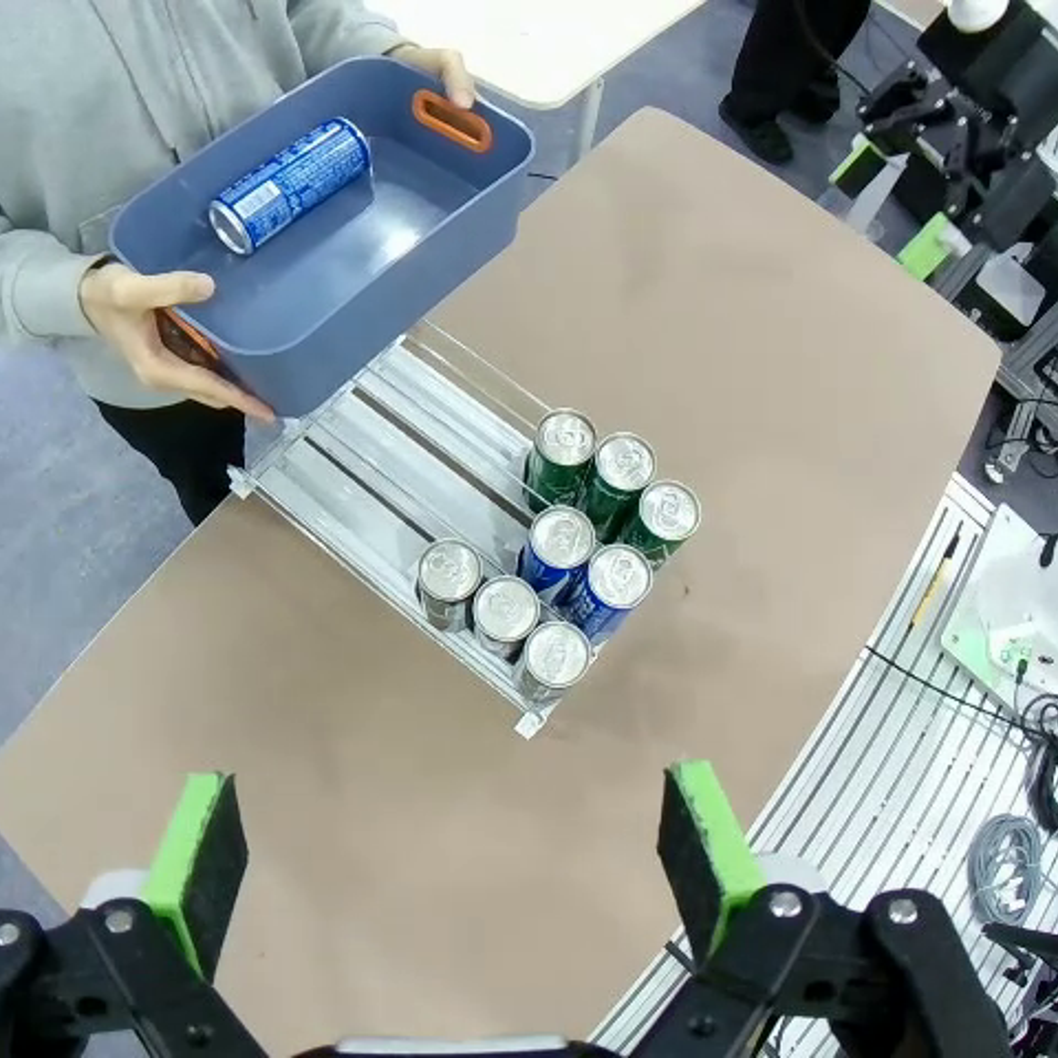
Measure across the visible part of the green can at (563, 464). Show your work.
Actual size ≈ 5.1 cm
Edge pixels: (529, 453), (587, 472)
Size in pixels = √((587 - 529)² + (472 - 453)²) = 61 px
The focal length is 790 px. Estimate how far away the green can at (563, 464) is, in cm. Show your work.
Depth = focal length × actual size / size in pixels = 790 × 5.1 / 61 = 66.0 cm
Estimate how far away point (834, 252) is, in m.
0.90
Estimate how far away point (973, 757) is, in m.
0.82
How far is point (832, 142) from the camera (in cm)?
217.9
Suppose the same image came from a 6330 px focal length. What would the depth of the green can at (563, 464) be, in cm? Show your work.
Depth = focal length × actual size / size in pixels = 6330 × 5.1 / 61 = 529.2 cm
